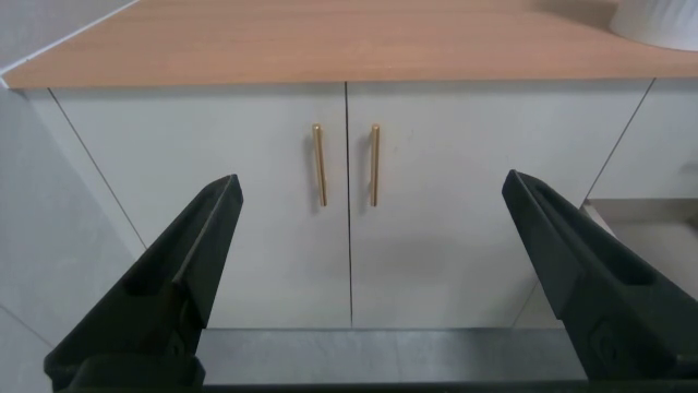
In terms of distance to the camera, which is greater: the point at (444, 87) or the cupboard doors @ (458, 240)? the cupboard doors @ (458, 240)
The point at (106, 88) — depth? Spell it out. forty-three centimetres
What is the Euclidean distance between the point at (106, 88) and the cupboard doors @ (458, 240)? Spell it out. fifty-seven centimetres
Estimate depth: the point at (429, 281). Spell it out. seventy-three centimetres
Taking the point at (435, 107) as the reference, how far behind it is the point at (111, 273) in depth? Spell it out. fifteen centimetres
